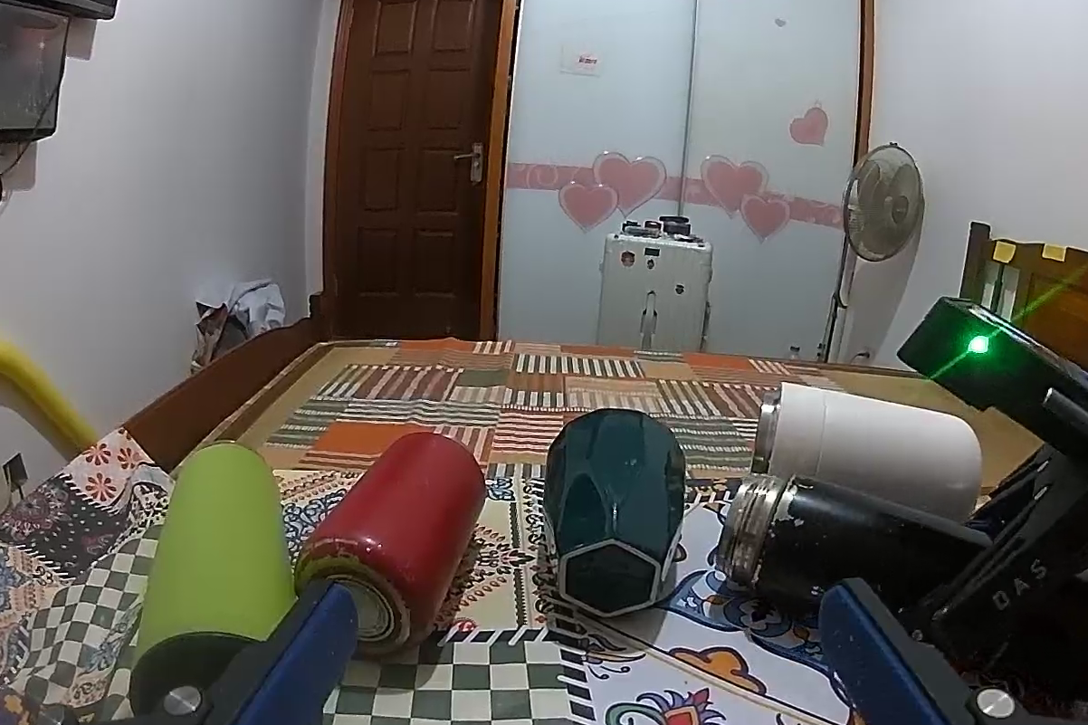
(1) Locate a teal faceted cup with one point.
Solution: x=612, y=520
(2) Is there a brown door in this image? (Y/N)
Solution: Y
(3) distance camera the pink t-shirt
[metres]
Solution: No pink t-shirt in view
